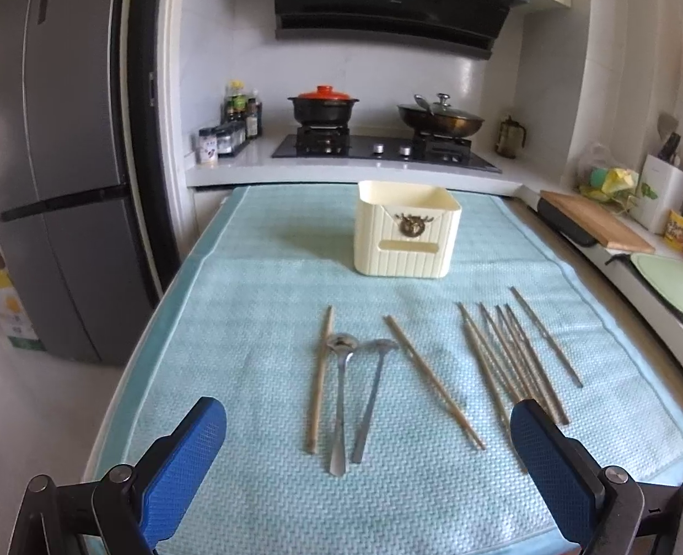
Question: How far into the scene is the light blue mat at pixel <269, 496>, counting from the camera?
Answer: 25.6 centimeters

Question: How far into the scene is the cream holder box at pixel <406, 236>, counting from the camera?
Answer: 52.4 centimeters

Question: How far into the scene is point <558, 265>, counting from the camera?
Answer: 63.1 centimeters

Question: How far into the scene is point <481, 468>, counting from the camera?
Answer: 27.6 centimeters

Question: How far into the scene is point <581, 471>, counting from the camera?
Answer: 5.9 centimeters

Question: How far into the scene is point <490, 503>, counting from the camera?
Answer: 24.2 centimeters

